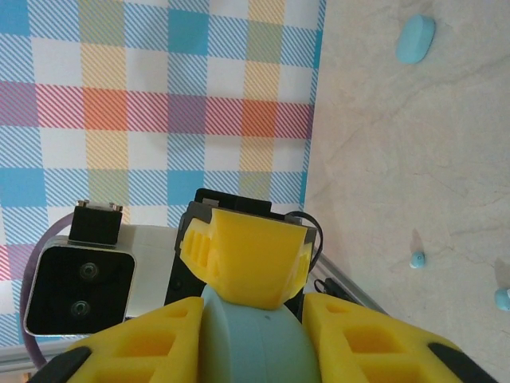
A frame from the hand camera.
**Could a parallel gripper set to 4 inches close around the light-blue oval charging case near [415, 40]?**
Yep.

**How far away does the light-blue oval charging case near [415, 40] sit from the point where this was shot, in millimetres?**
410 millimetres.

